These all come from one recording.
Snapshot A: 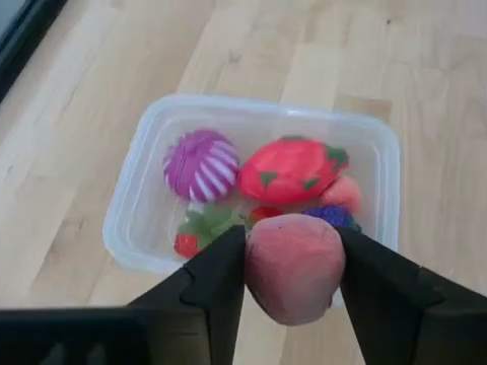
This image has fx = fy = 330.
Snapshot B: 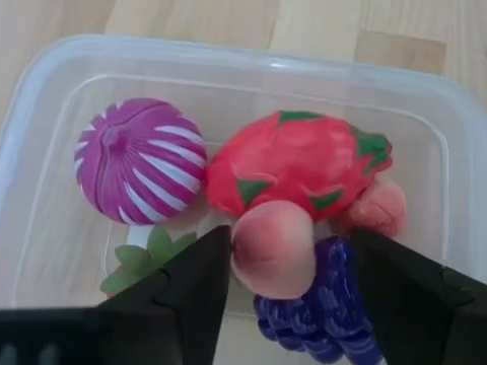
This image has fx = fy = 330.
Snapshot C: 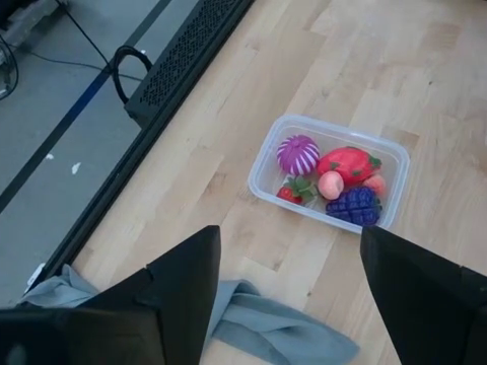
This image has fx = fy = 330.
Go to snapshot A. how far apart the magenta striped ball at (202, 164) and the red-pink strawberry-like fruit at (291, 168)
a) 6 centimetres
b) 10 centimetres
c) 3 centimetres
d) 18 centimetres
a
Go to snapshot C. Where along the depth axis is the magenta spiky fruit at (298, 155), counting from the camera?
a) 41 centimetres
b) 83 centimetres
a
